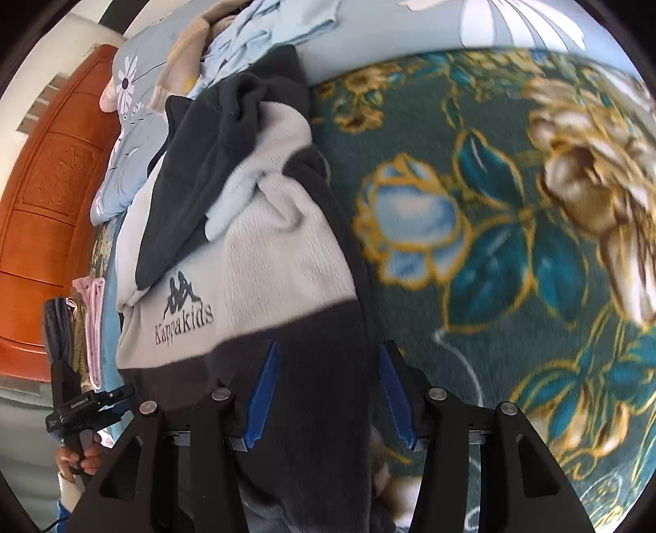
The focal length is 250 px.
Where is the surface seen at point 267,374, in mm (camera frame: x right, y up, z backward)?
(-24, -37, -94)

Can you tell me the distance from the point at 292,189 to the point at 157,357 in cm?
24.2

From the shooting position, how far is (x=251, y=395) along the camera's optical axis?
3.04 inches

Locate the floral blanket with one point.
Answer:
(512, 245)

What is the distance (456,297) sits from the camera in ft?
0.370

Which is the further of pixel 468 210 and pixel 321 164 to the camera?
pixel 321 164

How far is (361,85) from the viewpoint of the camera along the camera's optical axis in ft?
0.556

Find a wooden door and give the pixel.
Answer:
[44, 204]

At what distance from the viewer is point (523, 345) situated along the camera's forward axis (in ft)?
0.296

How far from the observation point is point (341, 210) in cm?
14.6

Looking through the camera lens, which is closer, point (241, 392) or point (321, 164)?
point (241, 392)

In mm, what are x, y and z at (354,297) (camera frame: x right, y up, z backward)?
(14, -8, -128)

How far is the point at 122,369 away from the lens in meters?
0.274

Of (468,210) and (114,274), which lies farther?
(114,274)

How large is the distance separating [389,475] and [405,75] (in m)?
0.285

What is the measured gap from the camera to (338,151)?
16.9cm

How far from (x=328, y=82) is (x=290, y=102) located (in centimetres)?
6.5

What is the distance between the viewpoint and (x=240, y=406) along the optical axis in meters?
0.072

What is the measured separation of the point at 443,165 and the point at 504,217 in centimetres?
4.8
